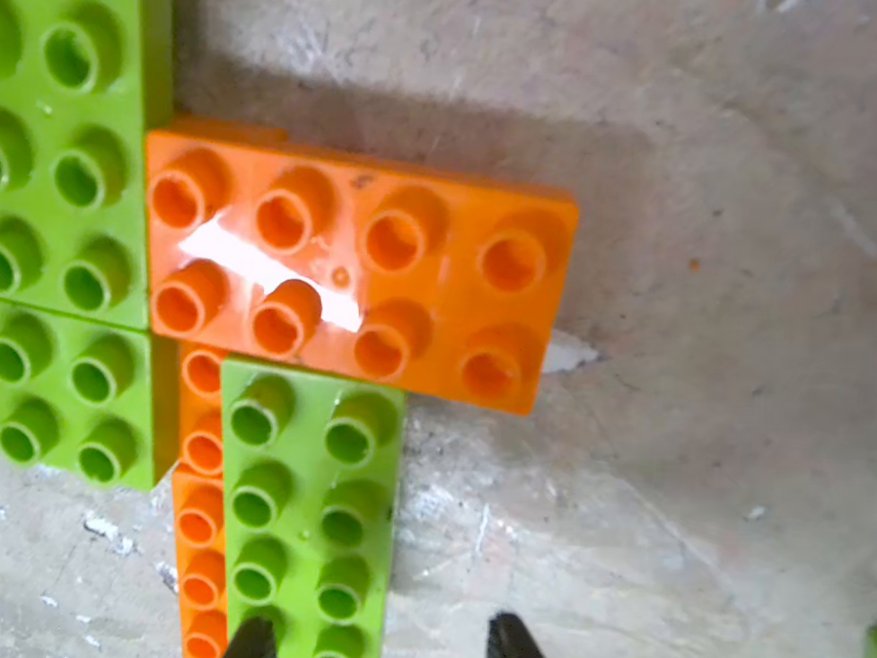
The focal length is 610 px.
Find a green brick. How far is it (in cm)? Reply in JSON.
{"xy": [52, 389], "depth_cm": 11.0}
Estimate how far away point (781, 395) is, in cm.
10.4
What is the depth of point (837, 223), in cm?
9.3
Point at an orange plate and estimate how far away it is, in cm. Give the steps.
Pixel: (388, 273)
Endpoints: (148, 223), (557, 306)
Apparent span = √((557 - 148)² + (306 - 223)²) = 417 px
Real span ≈ 6.2 cm
Distance = focal length · real span / apparent span = 610 · 6.2 / 417 = 9.1 cm
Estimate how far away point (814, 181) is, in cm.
9.2
